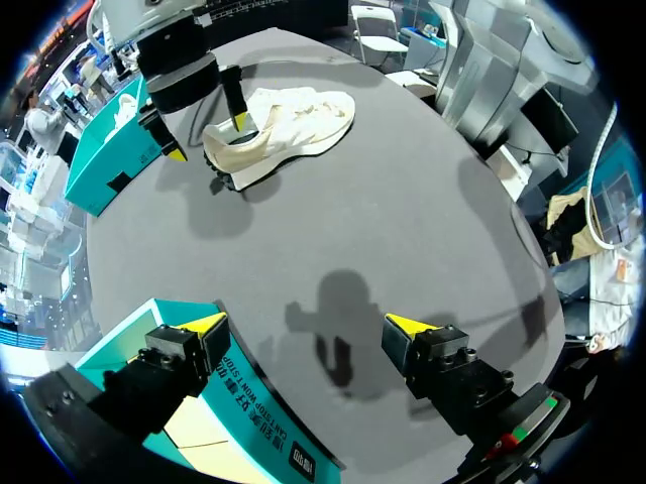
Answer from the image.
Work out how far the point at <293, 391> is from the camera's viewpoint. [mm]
254 mm
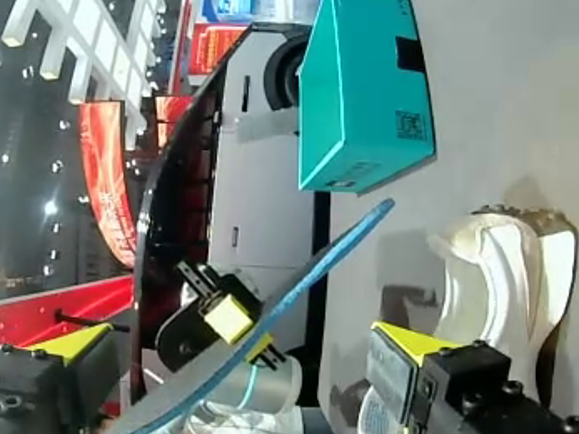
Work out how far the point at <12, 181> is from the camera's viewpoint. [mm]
4838 mm
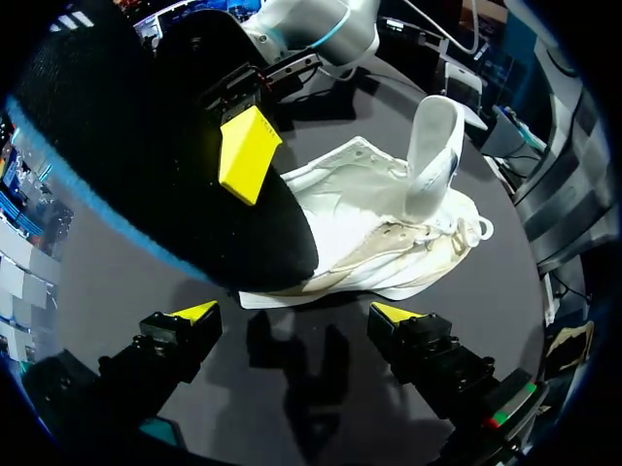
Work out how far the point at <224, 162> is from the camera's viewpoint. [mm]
72 mm
